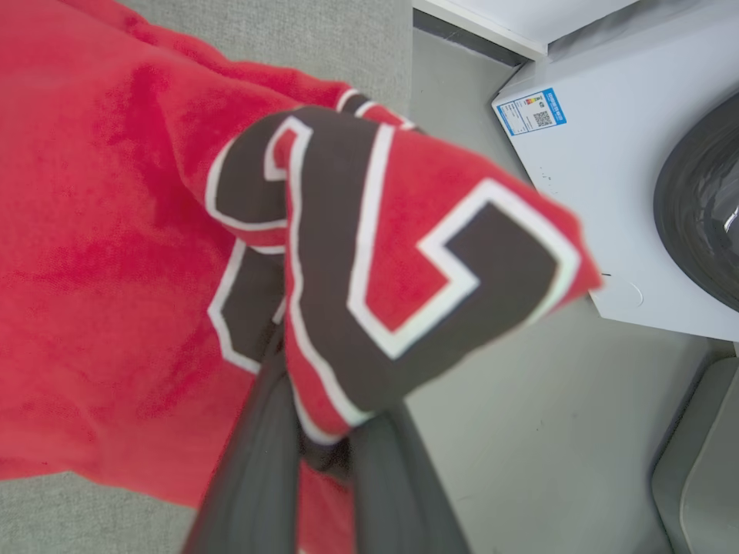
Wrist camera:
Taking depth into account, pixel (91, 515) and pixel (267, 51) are 224 millimetres apart.
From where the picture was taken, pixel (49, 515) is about 134 millimetres away.
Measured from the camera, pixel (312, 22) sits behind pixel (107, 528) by 39 millimetres.
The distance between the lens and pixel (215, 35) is 158 millimetres.
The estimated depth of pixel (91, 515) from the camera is 144 millimetres.
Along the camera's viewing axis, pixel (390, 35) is 221 millimetres out.
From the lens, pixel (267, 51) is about 173 millimetres away.
